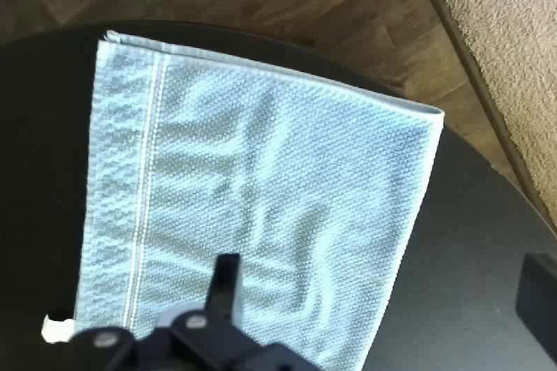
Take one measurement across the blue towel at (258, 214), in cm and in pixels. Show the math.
Real size ≈ 34.0 cm
Edge pixels: (86, 179), (406, 245)
Apparent size = √((406 − 86)² + (245 − 179)²) = 327 px
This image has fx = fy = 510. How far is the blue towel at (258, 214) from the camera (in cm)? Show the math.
Distance from the camera = focal length × real size / apparent size = 510 × 34.0 / 327 = 53.0 cm
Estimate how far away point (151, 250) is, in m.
0.559
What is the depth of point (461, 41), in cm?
124.2
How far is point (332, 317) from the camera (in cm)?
56.8
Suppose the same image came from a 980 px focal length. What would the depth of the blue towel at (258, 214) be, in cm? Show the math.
Distance from the camera = focal length × real size / apparent size = 980 × 34.0 / 327 = 101.9 cm
